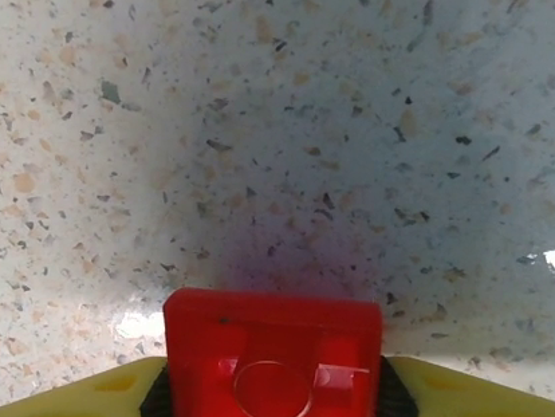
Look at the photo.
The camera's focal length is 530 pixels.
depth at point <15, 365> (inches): 4.7
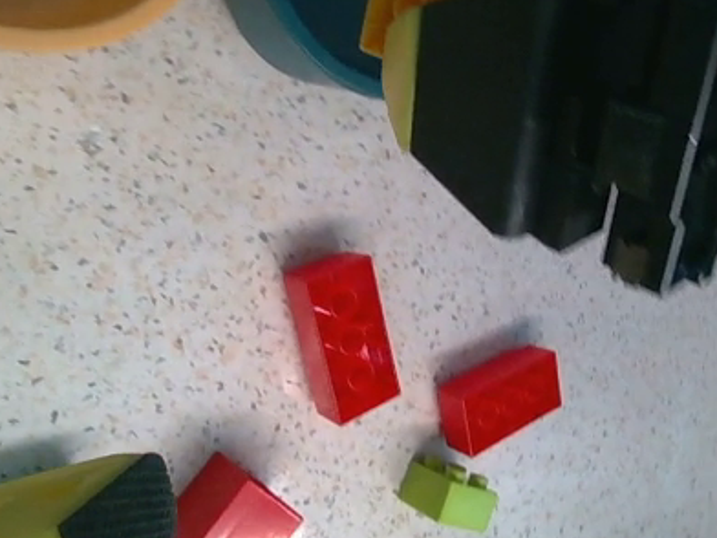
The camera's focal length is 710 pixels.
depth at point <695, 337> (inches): 18.4
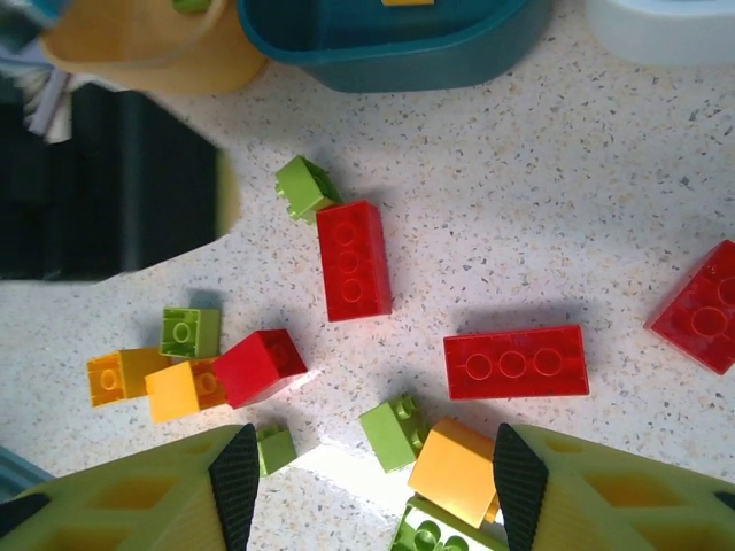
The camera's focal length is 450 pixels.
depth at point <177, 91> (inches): 11.7
